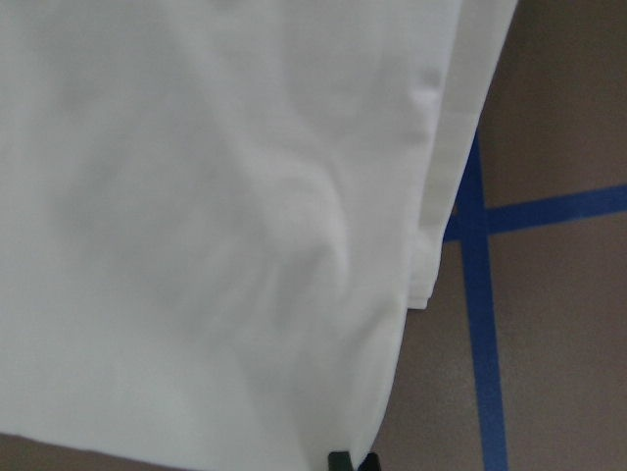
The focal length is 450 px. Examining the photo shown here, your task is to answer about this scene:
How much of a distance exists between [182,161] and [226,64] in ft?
0.13

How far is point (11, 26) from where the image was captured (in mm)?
164

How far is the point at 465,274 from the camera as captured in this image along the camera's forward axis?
179 mm

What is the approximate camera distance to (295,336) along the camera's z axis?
181mm

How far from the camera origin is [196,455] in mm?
185

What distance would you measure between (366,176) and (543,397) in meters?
0.12

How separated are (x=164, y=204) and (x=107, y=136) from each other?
3.3 cm

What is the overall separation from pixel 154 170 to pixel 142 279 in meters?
0.04

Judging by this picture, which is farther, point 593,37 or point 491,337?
point 491,337

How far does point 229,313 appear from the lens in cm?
18.0

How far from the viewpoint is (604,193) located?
169mm

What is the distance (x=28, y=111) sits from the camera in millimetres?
172

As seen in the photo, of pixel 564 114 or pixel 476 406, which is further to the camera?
pixel 476 406

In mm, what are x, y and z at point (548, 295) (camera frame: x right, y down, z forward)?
(92, 24, 179)

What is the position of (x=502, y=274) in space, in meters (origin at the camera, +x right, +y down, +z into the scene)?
(0.074, 0.016, 0.178)

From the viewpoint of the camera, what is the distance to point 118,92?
0.17 metres

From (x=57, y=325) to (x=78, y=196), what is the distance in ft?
0.17

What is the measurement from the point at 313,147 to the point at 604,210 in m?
0.11

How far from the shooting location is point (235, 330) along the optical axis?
7.15 inches

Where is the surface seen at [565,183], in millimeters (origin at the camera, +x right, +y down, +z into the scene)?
(94, -19, 170)
